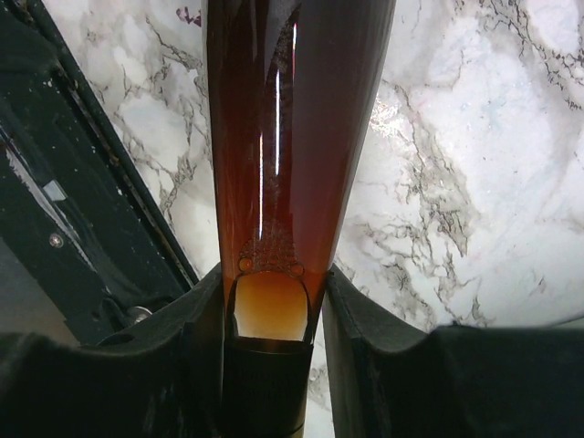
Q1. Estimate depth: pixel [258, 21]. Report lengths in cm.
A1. roughly 9.5 centimetres

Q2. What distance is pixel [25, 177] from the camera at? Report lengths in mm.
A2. roughly 279 millimetres

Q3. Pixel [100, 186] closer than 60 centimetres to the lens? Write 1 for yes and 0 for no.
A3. 1

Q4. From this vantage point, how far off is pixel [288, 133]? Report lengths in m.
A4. roughly 0.101 metres

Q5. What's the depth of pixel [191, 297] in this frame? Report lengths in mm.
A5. roughly 102 millimetres

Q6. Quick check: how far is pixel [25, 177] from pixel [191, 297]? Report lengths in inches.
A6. roughly 10.3 inches

